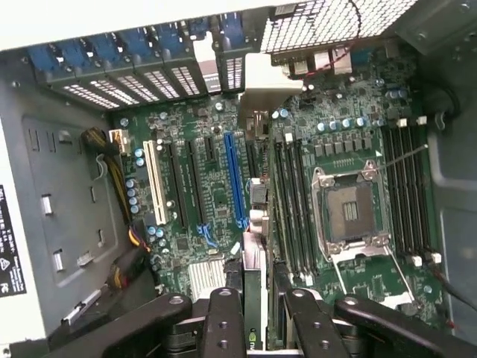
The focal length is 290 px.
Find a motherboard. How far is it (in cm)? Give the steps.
Pixel: (345, 154)
Edges: (147, 236), (429, 183)
Span in the image = √((429 − 147)² + (236 − 183)²) = 287 px
True span ≈ 30.6 cm
Depth = focal length × true span ÷ span in the image = 290 × 30.6 ÷ 287 = 30.9 cm
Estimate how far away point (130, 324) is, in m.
0.085
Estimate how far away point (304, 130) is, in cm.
30.7
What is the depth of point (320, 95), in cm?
30.5
